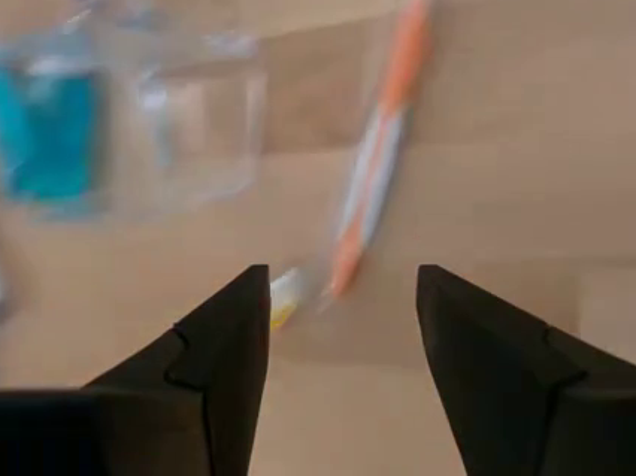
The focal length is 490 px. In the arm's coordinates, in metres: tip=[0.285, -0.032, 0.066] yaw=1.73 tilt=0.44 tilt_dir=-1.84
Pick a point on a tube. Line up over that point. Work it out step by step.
Tube: at (384, 127)
Going straight down, the gripper lands at: (416, 217)
Offset right in the picture: about -0.013 m
Offset up in the picture: about 0.033 m
Picture right, in the arm's axes = (cos(yaw), sin(yaw)) = (cos(1.73), sin(1.73)) = (-0.159, 0.987)
Picture up, in the arm's axes = (-sin(yaw), cos(yaw)) = (-0.987, -0.159)
Move = offset right * picture right + offset up * picture up = -0.013 * (-0.159, 0.987) + 0.033 * (-0.987, -0.159) = (-0.031, -0.018) m
Goal = tip + move = (0.285, -0.032) + (-0.031, -0.018) = (0.254, -0.050) m
Length of the move = sqrt((-0.031)^2 + (-0.018)^2) = 0.036 m
Already lined up (within 0.02 m)? 0.036 >= 0.02, so no
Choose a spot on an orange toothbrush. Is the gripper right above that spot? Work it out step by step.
Orange toothbrush: at (373, 163)
Going straight down, the gripper lands at: (416, 217)
Offset right in the picture: about -0.017 m
Offset up in the picture: about 0.020 m
Picture right, in the arm's axes = (cos(yaw), sin(yaw)) = (cos(1.73), sin(1.73)) = (-0.159, 0.987)
Picture up, in the arm's axes = (-sin(yaw), cos(yaw)) = (-0.987, -0.159)
Move = offset right * picture right + offset up * picture up = -0.017 * (-0.159, 0.987) + 0.020 * (-0.987, -0.159) = (-0.017, -0.020) m
Goal = tip + move = (0.285, -0.032) + (-0.017, -0.020) = (0.268, -0.052) m
Length of the move = sqrt((-0.017)^2 + (-0.020)^2) = 0.026 m
Lined up (within 0.02 m)? 0.026 >= 0.02, so no
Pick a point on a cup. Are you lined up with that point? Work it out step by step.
Cup: at (179, 117)
Going straight down, the gripper lands at: (416, 217)
Offset right in the picture: about -0.103 m
Offset up in the picture: about 0.037 m
Picture right, in the arm's axes = (cos(yaw), sin(yaw)) = (cos(1.73), sin(1.73)) = (-0.159, 0.987)
Picture up, in the arm's axes = (-sin(yaw), cos(yaw)) = (-0.987, -0.159)
Move = offset right * picture right + offset up * picture up = -0.103 * (-0.159, 0.987) + 0.037 * (-0.987, -0.159) = (-0.020, -0.108) m
Goal = tip + move = (0.285, -0.032) + (-0.020, -0.108) = (0.265, -0.140) m
Length of the move = sqrt((-0.020)^2 + (-0.108)^2) = 0.110 m
Lined up (within 0.02 m)? 0.110 >= 0.02, so no
